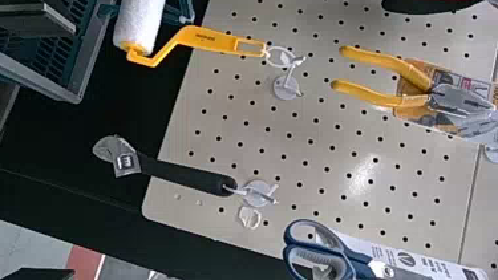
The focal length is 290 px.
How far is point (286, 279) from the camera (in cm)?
39.0
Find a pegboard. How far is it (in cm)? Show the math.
Position in the image: (372, 175)
Edge pixels: (180, 96), (477, 147)
Size in the image = sqrt((477 - 180)^2 + (147 - 96)^2) = 301 px
Actual size ≈ 39.1 cm
Distance = focal length * actual size / size in the image = 290 * 39.1 / 301 = 37.7 cm
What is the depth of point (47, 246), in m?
2.022
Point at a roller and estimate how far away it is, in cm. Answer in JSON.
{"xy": [138, 20], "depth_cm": 28.7}
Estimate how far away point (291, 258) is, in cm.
26.7
